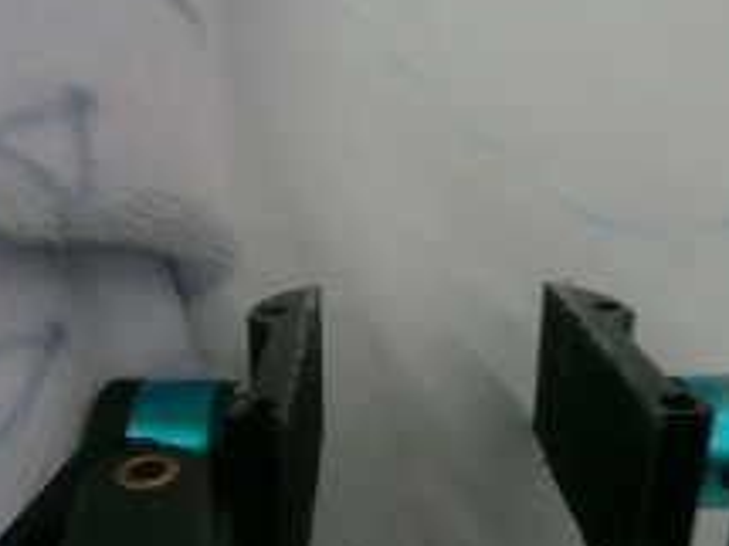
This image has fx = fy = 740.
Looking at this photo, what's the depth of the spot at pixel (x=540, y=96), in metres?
Its depth is about 0.131 m.
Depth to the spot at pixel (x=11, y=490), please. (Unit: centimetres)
The depth is 7.8 cm.
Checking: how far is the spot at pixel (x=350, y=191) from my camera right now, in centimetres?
I'd say 12.6 cm.
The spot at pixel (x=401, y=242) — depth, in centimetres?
Approximately 12.1 cm.
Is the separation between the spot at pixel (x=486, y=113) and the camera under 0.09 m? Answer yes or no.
No
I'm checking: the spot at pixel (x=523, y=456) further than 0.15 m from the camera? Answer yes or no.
No
